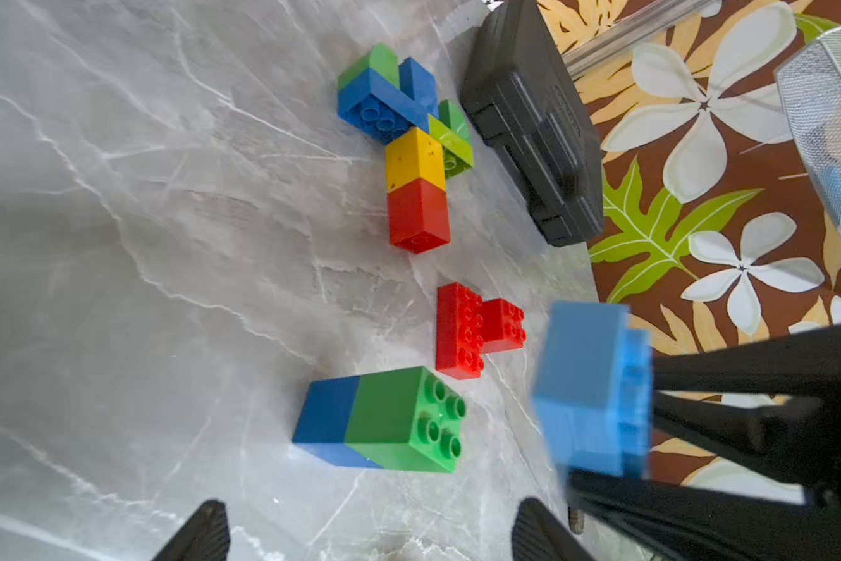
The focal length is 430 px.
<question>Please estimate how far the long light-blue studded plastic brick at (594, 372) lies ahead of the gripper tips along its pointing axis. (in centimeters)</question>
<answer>Close to 2.4 cm.</answer>
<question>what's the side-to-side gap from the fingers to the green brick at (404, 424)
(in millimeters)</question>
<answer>From here, 14 mm to the right.</answer>
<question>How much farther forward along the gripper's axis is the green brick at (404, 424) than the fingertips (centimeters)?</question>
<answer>I'd say 6.6 cm.</answer>
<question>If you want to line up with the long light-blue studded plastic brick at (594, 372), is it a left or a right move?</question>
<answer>Right!</answer>
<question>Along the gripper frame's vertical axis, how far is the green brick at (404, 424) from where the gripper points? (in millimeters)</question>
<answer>The up/down move of the end effector in its own frame that lines it up with the green brick at (404, 424) is 35 mm down.</answer>
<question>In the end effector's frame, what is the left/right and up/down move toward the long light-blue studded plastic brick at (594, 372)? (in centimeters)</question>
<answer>Go 5.6 cm to the right and 2.2 cm up.</answer>
